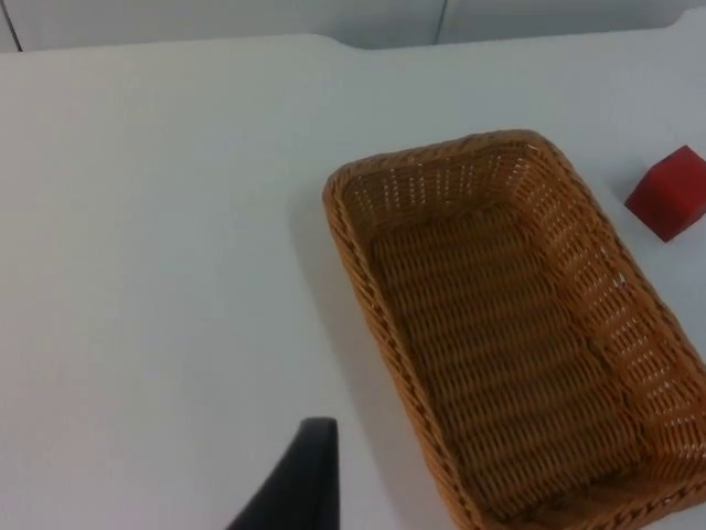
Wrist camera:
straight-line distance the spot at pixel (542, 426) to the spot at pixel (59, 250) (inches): 14.6
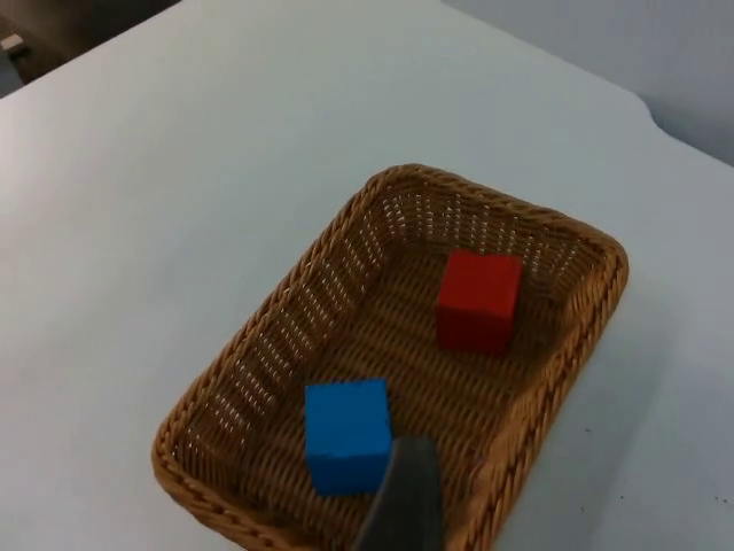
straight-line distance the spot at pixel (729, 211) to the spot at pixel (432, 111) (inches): 10.7
